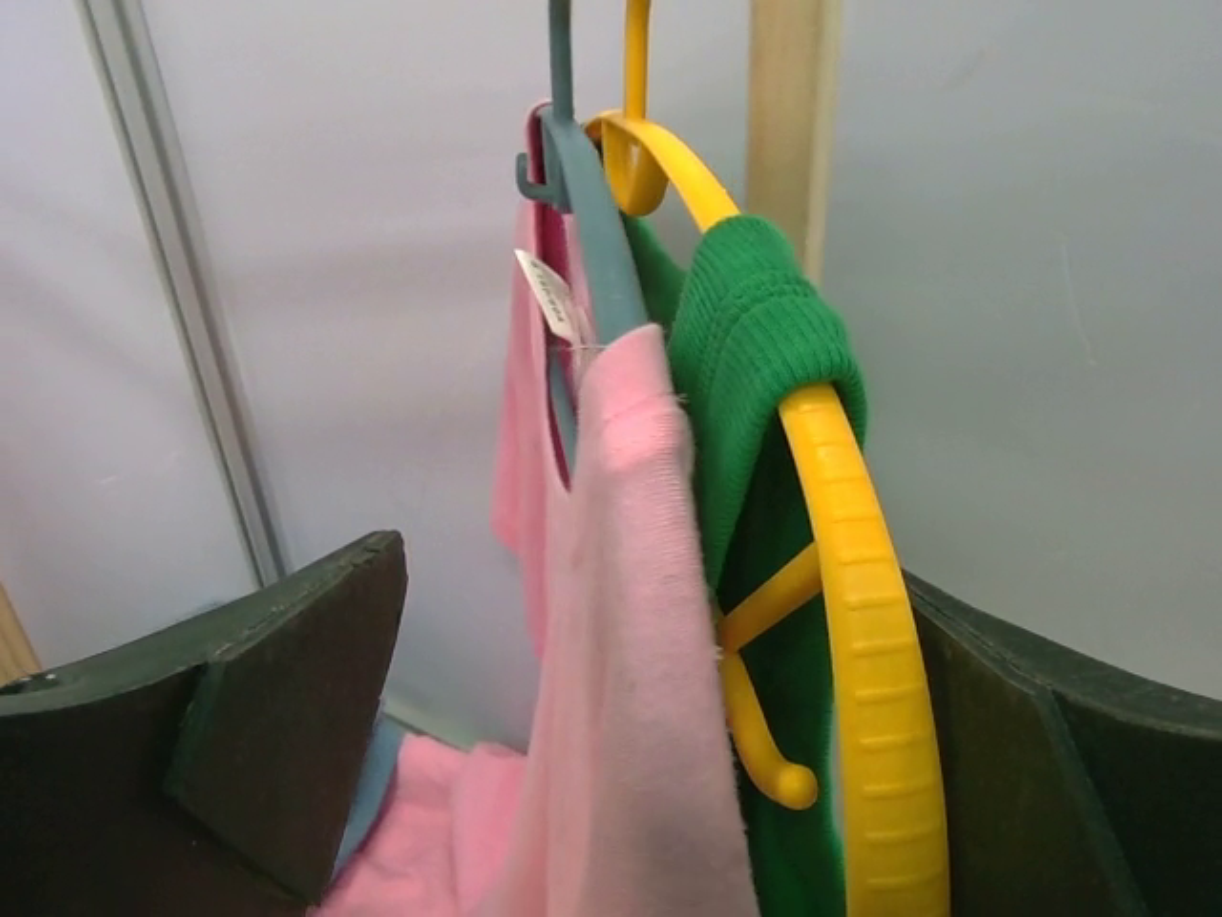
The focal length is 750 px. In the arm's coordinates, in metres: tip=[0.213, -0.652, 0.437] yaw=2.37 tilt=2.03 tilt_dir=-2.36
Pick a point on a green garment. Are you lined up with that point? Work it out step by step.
Green garment: pixel (753, 335)
Where the gripper would land if lowered straight down: (619, 558)
Error right in the image ≈ 0.023 m
Error up in the image ≈ -0.015 m, ignoring height (the point only appears above the landing spot because of the viewpoint)
Image right, in the arm's axes = (cos(yaw), sin(yaw)) = (cos(2.37), sin(2.37)) = (-0.717, 0.697)
Image up, in the arm's axes = (-sin(yaw), cos(yaw)) = (-0.697, -0.717)
Move = error right × image right + error up × image up = 0.023 × (-0.717, 0.697) + (-0.015) × (-0.697, -0.717) = (-0.006, 0.027) m
Goal = tip + move = (0.213, -0.652) + (-0.006, 0.027) = (0.207, -0.625) m
Length of the move = √((-0.006)² + 0.027²) = 0.028 m
Lined up (within 0.02 m)? 0.028 ≥ 0.02, so no
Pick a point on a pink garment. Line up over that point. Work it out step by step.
Pink garment: pixel (613, 822)
Where the gripper would land if lowered straight down: (619, 558)
Error right in the image ≈ -0.001 m
Error up in the image ≈ -0.047 m
Image right, in the arm's axes = (cos(yaw), sin(yaw)) = (cos(2.37), sin(2.37)) = (-0.717, 0.697)
Image up, in the arm's axes = (-sin(yaw), cos(yaw)) = (-0.697, -0.717)
Move = error right × image right + error up × image up = -0.001 × (-0.717, 0.697) + (-0.047) × (-0.697, -0.717) = (0.033, 0.033) m
Goal = tip + move = (0.213, -0.652) + (0.033, 0.033) = (0.246, -0.619) m
Length of the move = √(0.033² + 0.033²) = 0.047 m
Already lined up (within 0.02 m)? 0.047 ≥ 0.02, so no
